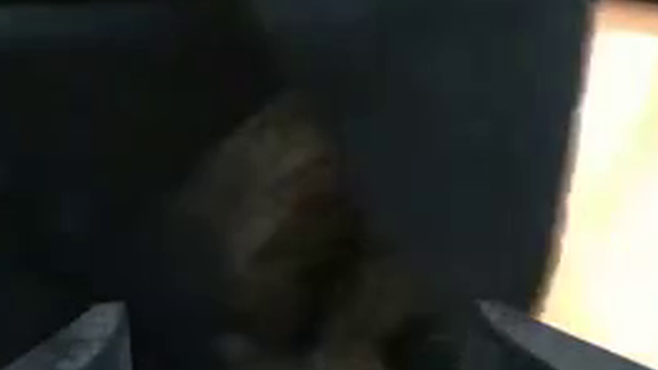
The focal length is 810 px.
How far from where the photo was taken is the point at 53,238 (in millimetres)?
213

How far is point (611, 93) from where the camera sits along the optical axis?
0.459m

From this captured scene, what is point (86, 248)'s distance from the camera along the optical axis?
21.3cm

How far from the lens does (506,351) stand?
0.306 feet

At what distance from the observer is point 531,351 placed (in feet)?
0.293

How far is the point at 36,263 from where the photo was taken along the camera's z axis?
21.4cm

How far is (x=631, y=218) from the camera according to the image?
0.367 m
